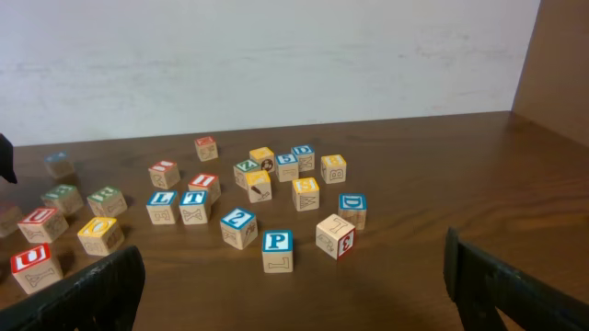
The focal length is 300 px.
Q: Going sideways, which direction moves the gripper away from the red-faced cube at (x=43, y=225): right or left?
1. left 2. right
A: 2
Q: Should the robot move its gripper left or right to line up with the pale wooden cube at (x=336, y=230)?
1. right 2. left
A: 1
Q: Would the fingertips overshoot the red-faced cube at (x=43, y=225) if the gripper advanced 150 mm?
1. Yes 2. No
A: 2
